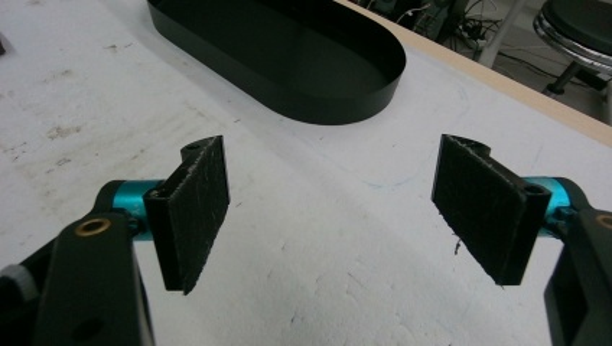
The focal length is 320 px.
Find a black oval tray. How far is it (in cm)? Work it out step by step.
Position in the image: (311, 58)
Edge pixels: (201, 61), (404, 61)
Apparent size = 404 − 201 = 203 px
True size ≈ 19.1 cm
Depth = focal length × true size ÷ apparent size = 320 × 19.1 ÷ 203 = 30.1 cm
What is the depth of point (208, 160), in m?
0.095
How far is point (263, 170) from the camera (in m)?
0.230
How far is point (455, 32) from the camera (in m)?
1.704
